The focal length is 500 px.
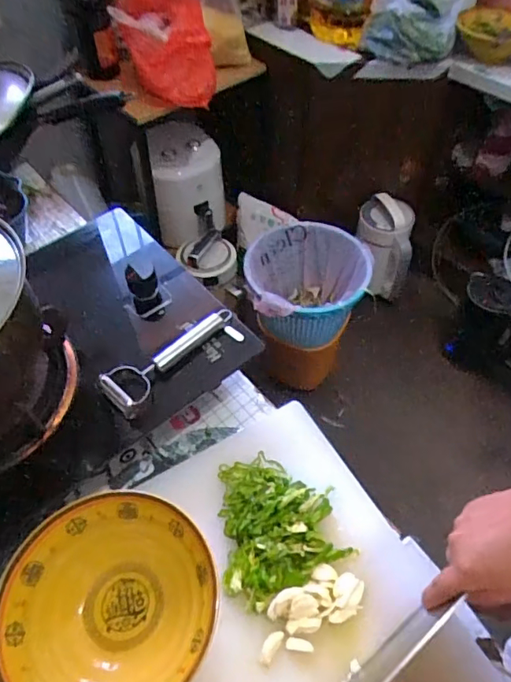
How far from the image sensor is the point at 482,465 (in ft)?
4.850

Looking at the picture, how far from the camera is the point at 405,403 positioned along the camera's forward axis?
59.44 inches

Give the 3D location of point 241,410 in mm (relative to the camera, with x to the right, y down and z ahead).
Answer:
(-18, 89, 641)

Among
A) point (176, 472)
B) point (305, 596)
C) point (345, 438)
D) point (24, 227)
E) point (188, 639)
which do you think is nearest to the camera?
point (188, 639)

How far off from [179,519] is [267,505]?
3.87 inches

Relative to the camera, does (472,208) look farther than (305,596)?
Yes

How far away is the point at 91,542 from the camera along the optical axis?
49.4 cm

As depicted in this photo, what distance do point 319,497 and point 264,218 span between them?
121.5 centimetres

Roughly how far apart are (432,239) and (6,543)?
1390 mm

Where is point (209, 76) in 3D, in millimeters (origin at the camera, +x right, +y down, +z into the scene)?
(-117, -673, 1284)

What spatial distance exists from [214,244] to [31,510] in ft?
3.213

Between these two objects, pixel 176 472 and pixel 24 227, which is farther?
pixel 24 227

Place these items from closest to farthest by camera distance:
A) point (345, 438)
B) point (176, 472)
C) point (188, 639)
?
point (188, 639) → point (176, 472) → point (345, 438)

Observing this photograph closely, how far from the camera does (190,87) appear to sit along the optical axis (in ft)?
4.110

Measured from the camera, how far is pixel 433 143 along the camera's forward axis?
4.796 ft

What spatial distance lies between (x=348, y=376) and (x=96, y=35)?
1.118m

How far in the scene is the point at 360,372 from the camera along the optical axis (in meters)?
1.550

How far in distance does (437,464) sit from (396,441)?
0.150 metres

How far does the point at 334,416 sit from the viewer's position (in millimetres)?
1470

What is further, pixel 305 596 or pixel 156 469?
pixel 156 469

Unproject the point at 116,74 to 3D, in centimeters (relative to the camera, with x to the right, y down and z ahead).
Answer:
(-34.3, -66.2, 125.7)

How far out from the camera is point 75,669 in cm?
44.3

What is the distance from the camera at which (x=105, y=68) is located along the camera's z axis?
1260 mm
